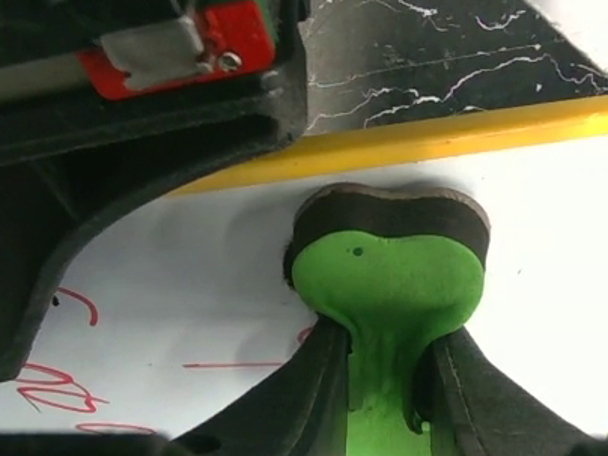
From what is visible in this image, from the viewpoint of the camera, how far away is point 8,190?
0.110 m

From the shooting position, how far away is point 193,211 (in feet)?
0.428

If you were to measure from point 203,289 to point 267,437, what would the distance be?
7.5cm

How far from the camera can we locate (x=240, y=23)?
0.068 m

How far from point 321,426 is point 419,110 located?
32.0 cm

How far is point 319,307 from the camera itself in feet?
0.405

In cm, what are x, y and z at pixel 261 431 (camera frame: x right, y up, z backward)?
(-0.5, -2.4, -7.9)

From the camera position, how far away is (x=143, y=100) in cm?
7.4

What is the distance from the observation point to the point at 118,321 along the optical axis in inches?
6.19

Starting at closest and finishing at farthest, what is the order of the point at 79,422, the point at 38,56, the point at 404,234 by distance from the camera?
1. the point at 38,56
2. the point at 404,234
3. the point at 79,422

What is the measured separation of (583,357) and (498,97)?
27.0 cm

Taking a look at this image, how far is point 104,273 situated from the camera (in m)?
0.145

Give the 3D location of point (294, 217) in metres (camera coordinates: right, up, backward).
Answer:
(-0.001, 0.002, -0.131)

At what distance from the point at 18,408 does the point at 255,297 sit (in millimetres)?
79

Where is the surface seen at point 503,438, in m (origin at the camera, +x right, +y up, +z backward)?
(0.023, -0.024, -0.073)

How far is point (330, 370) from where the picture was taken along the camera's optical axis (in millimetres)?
104

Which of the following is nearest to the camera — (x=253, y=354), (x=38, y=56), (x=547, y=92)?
(x=38, y=56)

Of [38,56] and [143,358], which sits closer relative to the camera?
[38,56]

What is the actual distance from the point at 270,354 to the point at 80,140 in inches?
3.90

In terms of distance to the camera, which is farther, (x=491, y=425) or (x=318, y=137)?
(x=318, y=137)

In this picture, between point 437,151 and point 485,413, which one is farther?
point 437,151

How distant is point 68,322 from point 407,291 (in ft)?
0.271

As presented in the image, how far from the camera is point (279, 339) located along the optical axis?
162mm
